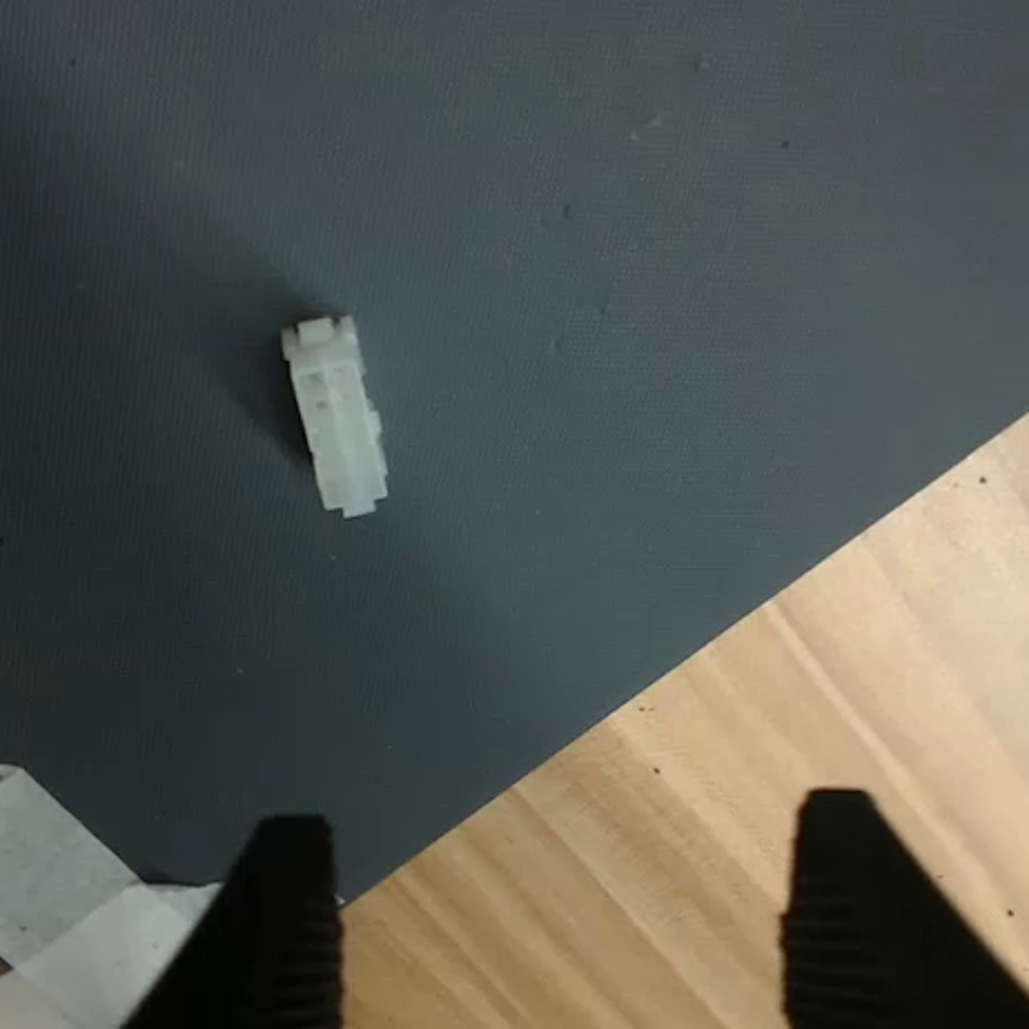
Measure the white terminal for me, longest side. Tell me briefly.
Measured end to end, the white terminal is approximately 30mm.

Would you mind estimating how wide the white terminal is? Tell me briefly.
The breadth of the white terminal is about 10mm.

